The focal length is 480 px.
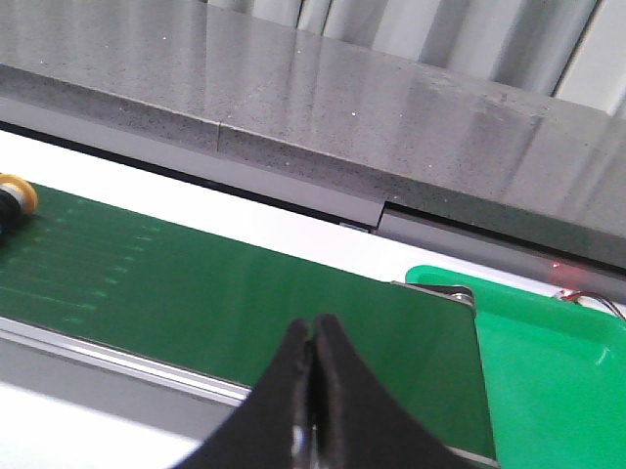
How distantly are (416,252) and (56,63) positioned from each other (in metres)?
0.52

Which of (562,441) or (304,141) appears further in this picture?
(304,141)

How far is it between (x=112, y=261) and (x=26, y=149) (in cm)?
32.6

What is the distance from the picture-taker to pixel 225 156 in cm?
60.9

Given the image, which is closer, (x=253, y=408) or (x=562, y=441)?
(x=253, y=408)

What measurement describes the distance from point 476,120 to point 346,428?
0.82 metres

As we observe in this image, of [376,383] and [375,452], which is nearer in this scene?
[375,452]

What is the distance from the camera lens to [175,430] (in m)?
0.35

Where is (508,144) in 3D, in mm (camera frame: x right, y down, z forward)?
(306, -122, 749)

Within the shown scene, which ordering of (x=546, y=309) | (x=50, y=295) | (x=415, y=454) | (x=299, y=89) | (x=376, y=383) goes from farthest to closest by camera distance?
(x=299, y=89)
(x=546, y=309)
(x=50, y=295)
(x=376, y=383)
(x=415, y=454)

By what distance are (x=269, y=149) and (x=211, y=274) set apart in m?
0.23

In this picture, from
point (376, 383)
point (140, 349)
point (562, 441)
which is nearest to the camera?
point (376, 383)

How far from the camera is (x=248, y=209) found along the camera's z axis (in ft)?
2.01

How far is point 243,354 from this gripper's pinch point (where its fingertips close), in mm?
232

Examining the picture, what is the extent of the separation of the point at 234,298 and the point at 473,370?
0.19 m

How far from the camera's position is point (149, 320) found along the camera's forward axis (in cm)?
34.3

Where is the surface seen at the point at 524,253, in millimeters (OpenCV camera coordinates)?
(269, 38, 606)

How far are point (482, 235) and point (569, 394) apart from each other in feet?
0.69

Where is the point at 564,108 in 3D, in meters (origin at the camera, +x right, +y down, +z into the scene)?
(0.530, -0.238, 1.010)

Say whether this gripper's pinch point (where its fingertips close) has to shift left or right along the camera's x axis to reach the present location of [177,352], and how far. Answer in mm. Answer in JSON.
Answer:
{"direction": "left", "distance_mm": 92}

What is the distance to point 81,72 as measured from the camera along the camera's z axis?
0.62 metres

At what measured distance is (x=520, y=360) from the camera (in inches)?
19.34

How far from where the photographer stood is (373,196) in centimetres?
59.7

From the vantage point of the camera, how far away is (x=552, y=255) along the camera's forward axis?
0.60m

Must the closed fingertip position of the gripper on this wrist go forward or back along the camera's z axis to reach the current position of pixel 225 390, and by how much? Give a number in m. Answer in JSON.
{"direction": "forward", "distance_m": 0.199}

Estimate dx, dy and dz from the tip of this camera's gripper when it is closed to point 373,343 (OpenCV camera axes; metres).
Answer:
(0.046, 0.060, 0.254)

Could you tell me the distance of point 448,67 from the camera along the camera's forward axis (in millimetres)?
1101
